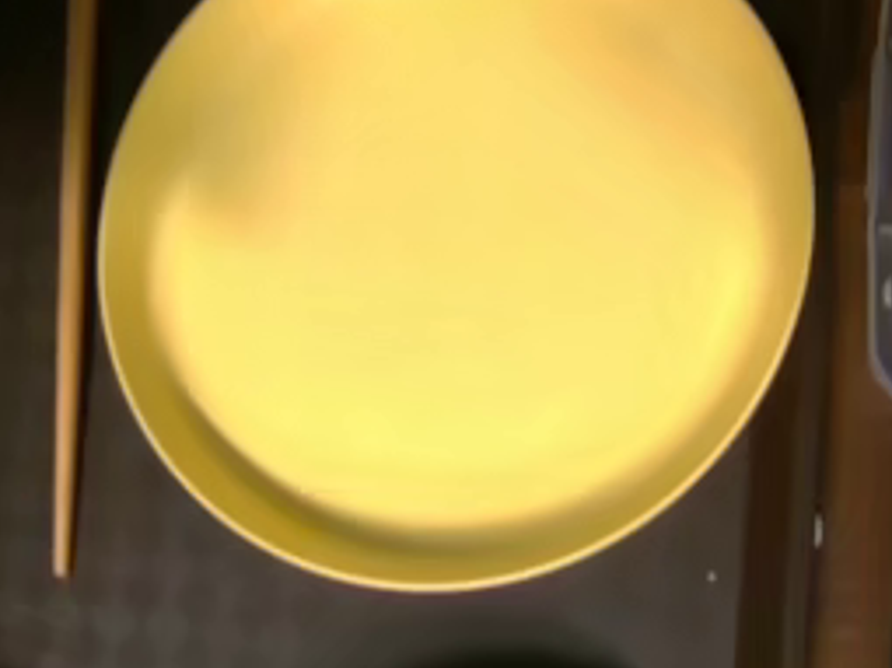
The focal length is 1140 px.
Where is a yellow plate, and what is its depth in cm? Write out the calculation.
Pixel: (459, 218)
Edge pixels: (103, 234), (809, 234)
Span in the image = 809 - 103 = 706 px
Real span ≈ 18.5 cm
Distance from the camera = focal length * real span / span in the image = 1140 * 18.5 / 706 = 29.9 cm
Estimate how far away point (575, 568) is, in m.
0.290
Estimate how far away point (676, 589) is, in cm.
28.2
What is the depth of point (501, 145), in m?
0.303
